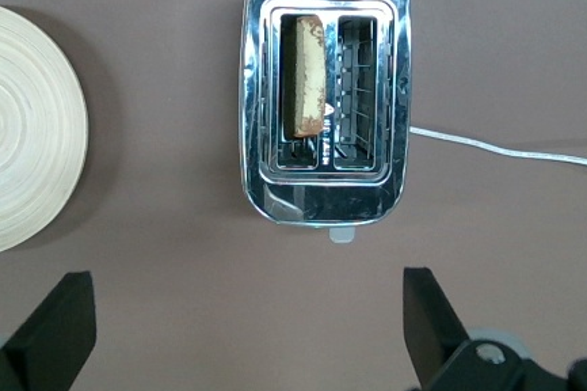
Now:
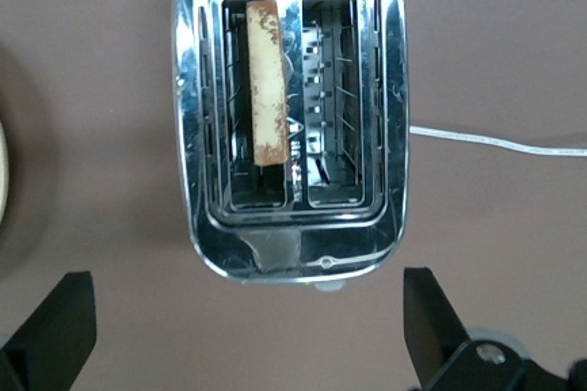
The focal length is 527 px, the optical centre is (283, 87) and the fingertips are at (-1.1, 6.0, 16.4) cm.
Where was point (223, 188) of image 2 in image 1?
[271, 151]
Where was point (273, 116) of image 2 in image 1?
[316, 96]
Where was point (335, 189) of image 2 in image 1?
[352, 160]
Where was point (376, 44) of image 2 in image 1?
[389, 53]
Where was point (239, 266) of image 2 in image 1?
[279, 210]
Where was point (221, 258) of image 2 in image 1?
[266, 204]
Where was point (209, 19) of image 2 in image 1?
[270, 28]
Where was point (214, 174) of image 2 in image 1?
[265, 141]
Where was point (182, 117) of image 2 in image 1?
[245, 97]
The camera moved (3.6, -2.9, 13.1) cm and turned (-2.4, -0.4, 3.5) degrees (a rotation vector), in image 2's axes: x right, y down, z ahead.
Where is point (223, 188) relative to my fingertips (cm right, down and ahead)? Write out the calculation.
Same point in image 1: (271, 151)
Lens distortion: small
Corrected for the turn = (271, 151) rotated by (2.4, 0.4, -3.5) degrees = (278, 129)
Shift in y = 129 - 188 = -59 px
Pixels from centre = 129 - 87 = 42 px
Depth = (focal length * move down - pixels from centre * move ahead) / shift = (527 * (-2.9) - 42 * 13.1) / (-59) = (-1528.3 - 550.2) / (-59) = -2078.5 / (-59) = 35.2 cm
Right of the camera = (x - centre x) * depth / focal length = (223 - 283) * 35.2 / 527 = -4.0 cm
Down from the camera = (y - centre y) * depth / focal length = (188 - 87) * 35.2 / 527 = 6.7 cm
Offset = (right, down, depth) - fingertips = (-4.0, 6.7, 35.2) - (-1.1, 6.0, 16.4) = (-2.9, 0.7, 18.8) cm
If I closed now, would that point be between the fingertips? no
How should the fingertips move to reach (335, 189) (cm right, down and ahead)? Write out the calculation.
Same point in image 1: (352, 160)
Lens distortion: small
Corrected for the turn = (352, 160) rotated by (2.4, 0.4, -3.5) degrees = (359, 133)
Shift in y = 133 - 189 = -56 px
Pixels from centre = 133 - 87 = 46 px
Depth = (focal length * move down - pixels from centre * move ahead) / shift = (527 * (-2.9) - 46 * 13.1) / (-56) = (-1528.3 - 602.6) / (-56) = -2130.9 / (-56) = 38.1 cm
Right of the camera = (x - centre x) * depth / focal length = (335 - 283) * 38.1 / 527 = 3.8 cm
Down from the camera = (y - centre y) * depth / focal length = (189 - 87) * 38.1 / 527 = 7.4 cm
Offset = (right, down, depth) - fingertips = (3.8, 7.4, 38.1) - (-1.1, 6.0, 16.4) = (4.9, 1.4, 21.7) cm
If I closed now, would that point be between the fingertips? no
